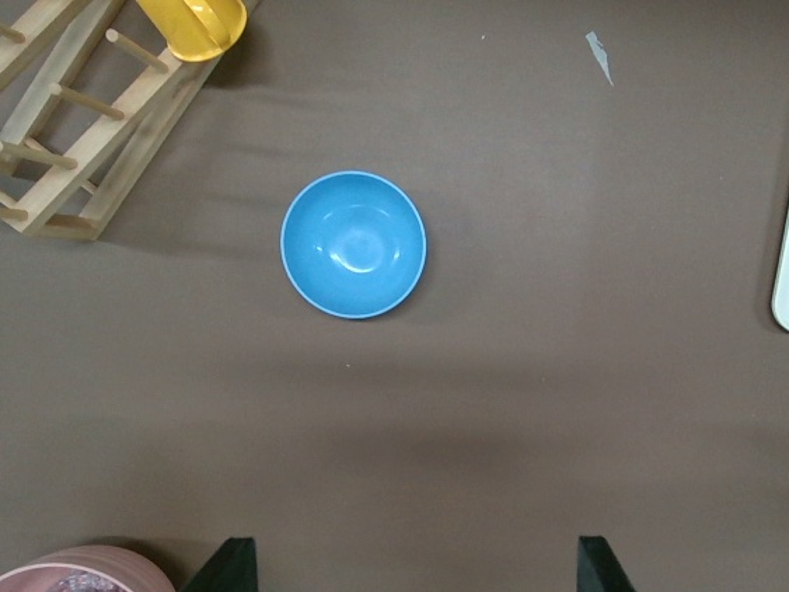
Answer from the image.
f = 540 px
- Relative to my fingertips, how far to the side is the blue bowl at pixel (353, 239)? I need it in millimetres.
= left by 89
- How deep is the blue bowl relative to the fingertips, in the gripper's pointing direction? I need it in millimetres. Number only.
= 390
